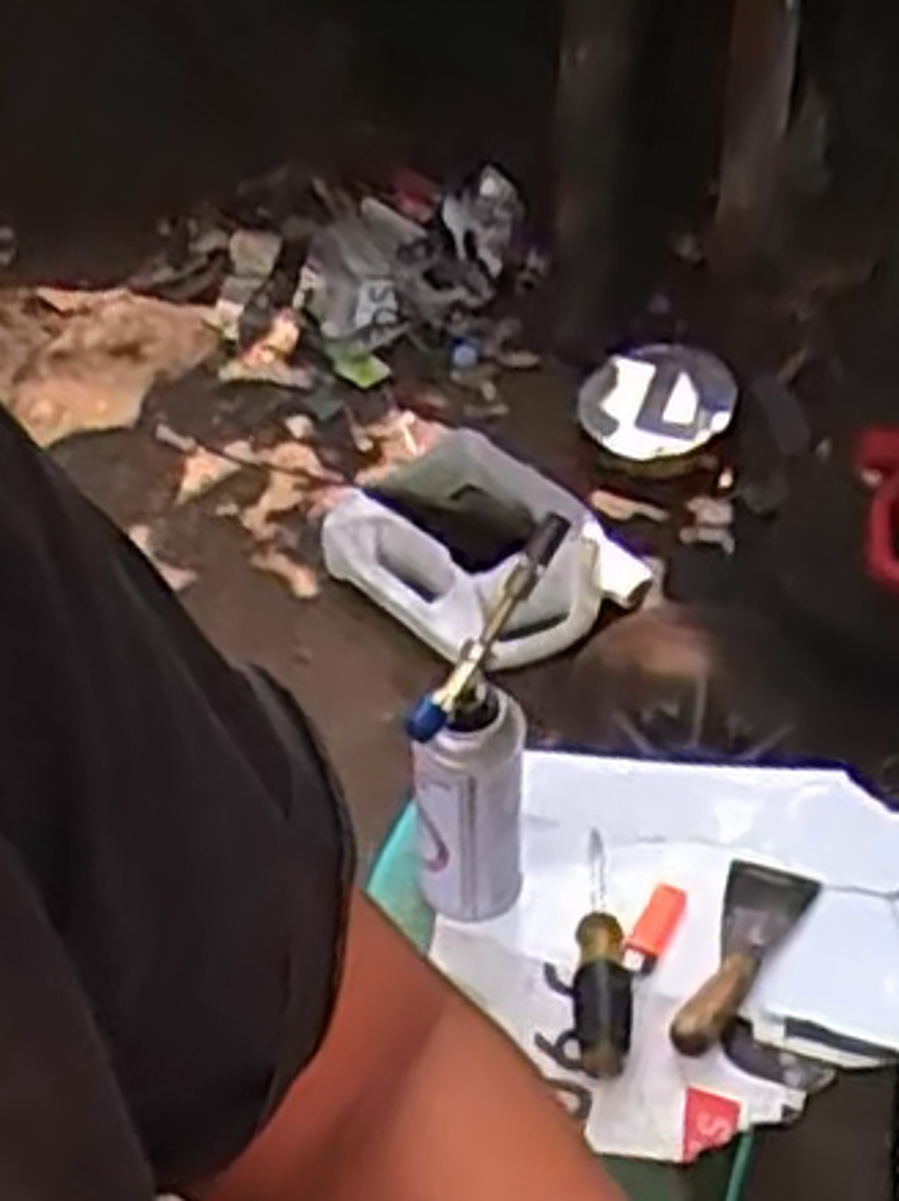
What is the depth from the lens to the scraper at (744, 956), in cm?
106.0
